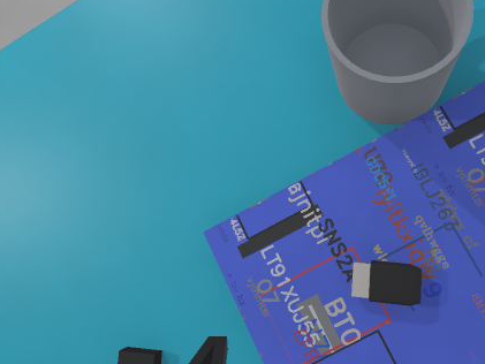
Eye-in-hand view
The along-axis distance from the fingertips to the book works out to 0.173 metres.
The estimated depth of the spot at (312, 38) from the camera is 0.352 metres.
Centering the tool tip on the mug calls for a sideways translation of 0.049 metres to the right.
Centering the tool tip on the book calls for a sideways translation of 0.061 metres to the right.
